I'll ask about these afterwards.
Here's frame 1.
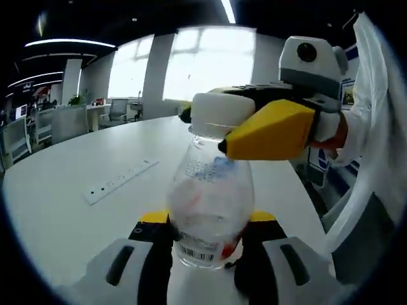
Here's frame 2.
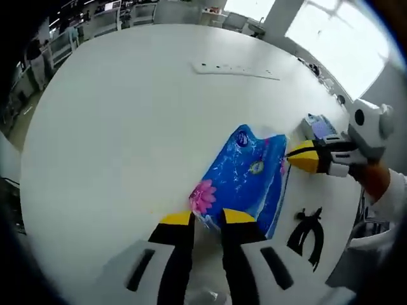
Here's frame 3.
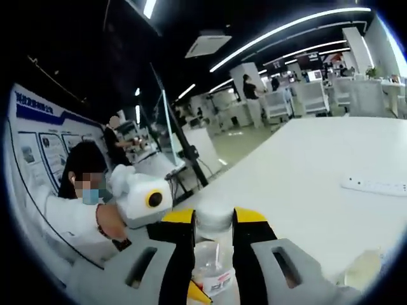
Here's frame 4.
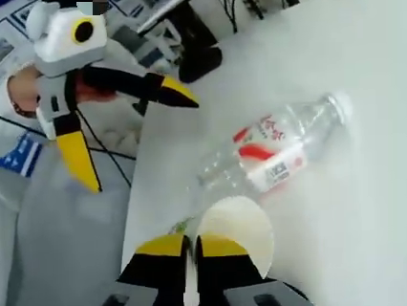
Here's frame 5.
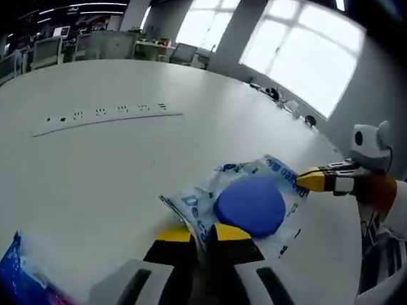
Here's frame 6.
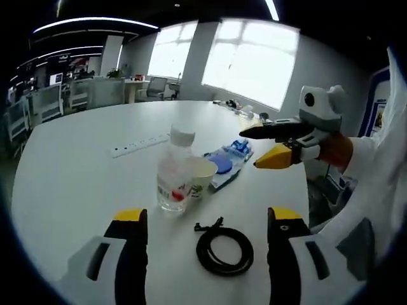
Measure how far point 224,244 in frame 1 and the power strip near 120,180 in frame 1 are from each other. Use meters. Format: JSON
{"answer_m": 0.35}
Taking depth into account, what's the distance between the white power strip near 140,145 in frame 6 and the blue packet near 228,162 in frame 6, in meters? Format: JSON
{"answer_m": 0.30}
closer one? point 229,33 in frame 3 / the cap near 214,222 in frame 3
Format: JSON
{"answer": "cap near 214,222 in frame 3"}
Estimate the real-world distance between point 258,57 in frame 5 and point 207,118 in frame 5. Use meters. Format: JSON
{"answer_m": 2.47}
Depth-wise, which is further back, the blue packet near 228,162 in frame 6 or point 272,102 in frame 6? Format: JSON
{"answer": "point 272,102 in frame 6"}
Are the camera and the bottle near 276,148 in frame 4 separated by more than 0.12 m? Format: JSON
{"answer": true}
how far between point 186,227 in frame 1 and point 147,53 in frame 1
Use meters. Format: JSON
{"answer_m": 3.82}
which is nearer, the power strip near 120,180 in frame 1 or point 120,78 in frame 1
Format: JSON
{"answer": "power strip near 120,180 in frame 1"}
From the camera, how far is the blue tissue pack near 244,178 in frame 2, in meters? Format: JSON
{"answer_m": 0.15}
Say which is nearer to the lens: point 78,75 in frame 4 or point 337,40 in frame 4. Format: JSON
{"answer": "point 78,75 in frame 4"}
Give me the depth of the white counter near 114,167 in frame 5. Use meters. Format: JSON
{"answer_m": 0.15}
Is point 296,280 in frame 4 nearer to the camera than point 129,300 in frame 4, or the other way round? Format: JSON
{"answer": "point 129,300 in frame 4"}
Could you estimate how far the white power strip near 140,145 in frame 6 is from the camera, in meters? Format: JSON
{"answer_m": 0.42}
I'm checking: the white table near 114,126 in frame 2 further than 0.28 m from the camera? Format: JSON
{"answer": false}
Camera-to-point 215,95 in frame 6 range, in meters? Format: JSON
{"answer_m": 2.62}
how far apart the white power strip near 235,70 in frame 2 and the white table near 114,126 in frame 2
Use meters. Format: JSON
{"answer_m": 0.29}
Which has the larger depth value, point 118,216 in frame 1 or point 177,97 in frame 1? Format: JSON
{"answer": "point 177,97 in frame 1"}
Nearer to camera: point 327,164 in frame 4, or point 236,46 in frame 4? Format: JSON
{"answer": "point 327,164 in frame 4"}
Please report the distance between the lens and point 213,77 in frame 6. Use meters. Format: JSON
{"answer_m": 2.54}
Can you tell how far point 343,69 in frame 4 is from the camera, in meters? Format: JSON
{"answer_m": 0.20}
